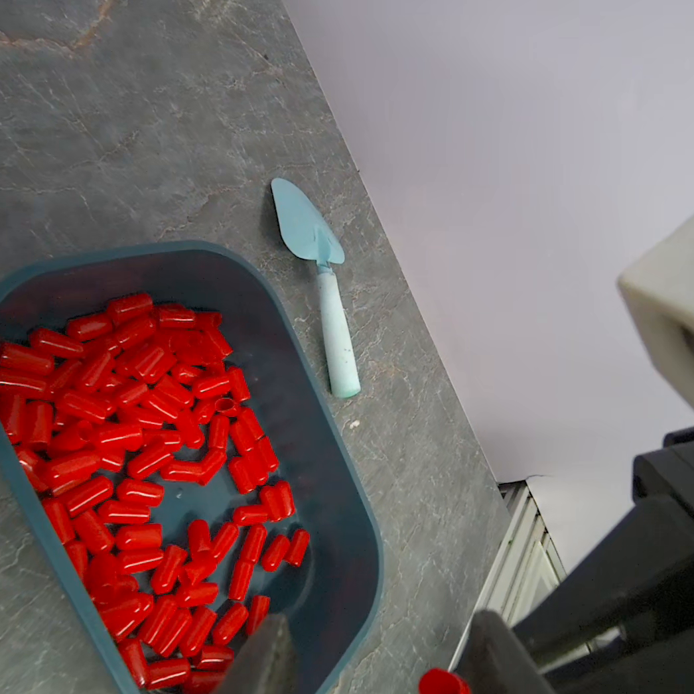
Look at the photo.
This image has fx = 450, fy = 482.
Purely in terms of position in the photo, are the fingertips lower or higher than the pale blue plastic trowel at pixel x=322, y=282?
lower

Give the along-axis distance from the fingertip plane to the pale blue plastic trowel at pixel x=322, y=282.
12.7 in

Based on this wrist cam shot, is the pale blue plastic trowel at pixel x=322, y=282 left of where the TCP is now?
yes

